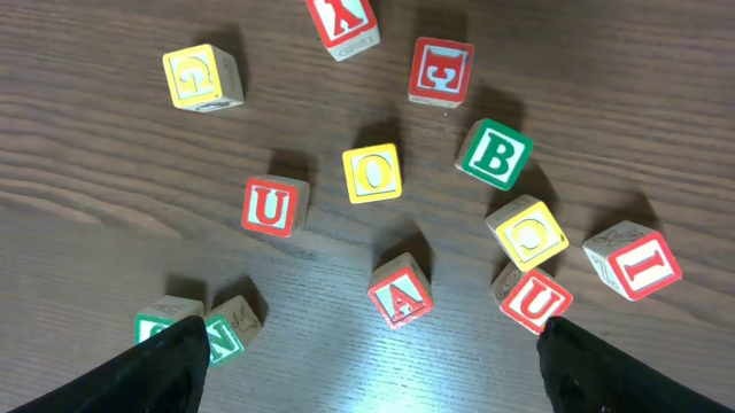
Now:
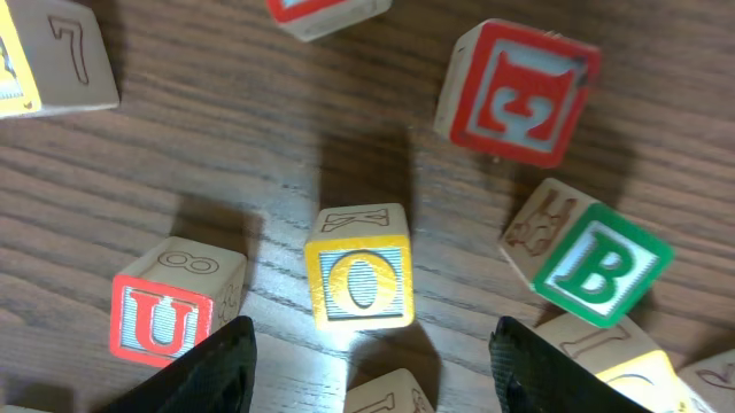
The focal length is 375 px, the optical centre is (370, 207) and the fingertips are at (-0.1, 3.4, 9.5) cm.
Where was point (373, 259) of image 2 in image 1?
[378, 159]
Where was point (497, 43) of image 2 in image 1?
[425, 46]
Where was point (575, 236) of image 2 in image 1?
[480, 137]
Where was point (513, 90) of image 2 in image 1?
[436, 66]
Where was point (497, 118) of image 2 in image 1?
[430, 80]
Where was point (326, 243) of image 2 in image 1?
[354, 152]
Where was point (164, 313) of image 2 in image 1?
[271, 199]
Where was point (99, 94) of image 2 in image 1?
[237, 96]
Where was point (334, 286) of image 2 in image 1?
[359, 176]
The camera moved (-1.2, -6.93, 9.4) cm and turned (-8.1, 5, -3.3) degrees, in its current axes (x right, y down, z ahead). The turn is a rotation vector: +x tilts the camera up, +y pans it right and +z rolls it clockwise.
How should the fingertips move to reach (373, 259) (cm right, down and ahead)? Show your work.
Same point in image 1: (378, 159)
Lens distortion: small
With the camera's turn undone = (378, 159) rotated by (8.1, -5, 3.3) degrees = (349, 103)
Parallax in y = 103 - 259 = -156 px
Pixels from centre = 103 - 207 = -104 px
Depth = (focal length · move down - pixels from centre · move ahead) / parallax = (375 · (-6.93) - (-104) · 9.4) / (-156) = (-2598.75 - (-977.6)) / (-156) = -1621.15 / (-156) = 10.4 cm
Right of the camera = (x - centre x) · depth / focal length = (373 - 370) · 10.4 / 375 = 0.1 cm
Down from the camera = (y - centre y) · depth / focal length = (259 - 207) · 10.4 / 375 = 1.4 cm
From the fingertips = (right, down, depth) - fingertips = (0.1, 1.4, 10.4) - (-0.1, 3.4, 9.5) = (0.2, -2.0, 0.9) cm
Would the fingertips close on that exact spot? no
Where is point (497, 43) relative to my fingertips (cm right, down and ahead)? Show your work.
Same point in image 1: (425, 46)
Lens distortion: small
With the camera's turn undone = (425, 46) rotated by (8.1, -5, 3.3) degrees = (406, -16)
Parallax in x = 406 - 497 = -91 px
Pixels from centre = 406 - 370 = 36 px
Depth = (focal length · move right - pixels from centre · move ahead) / parallax = (375 · (-1.2) - 36 · 9.4) / (-91) = (-450 - 338.4) / (-91) = -788.4 / (-91) = 8.7 cm
Right of the camera = (x - centre x) · depth / focal length = (497 - 370) · 8.7 / 375 = 2.9 cm
Down from the camera = (y - centre y) · depth / focal length = (43 - 207) · 8.7 / 375 = -3.8 cm
From the fingertips = (right, down, depth) - fingertips = (2.9, -3.8, 8.7) - (-0.1, 3.4, 9.5) = (3.0, -7.2, -0.8) cm
Would the fingertips close on that exact spot? no
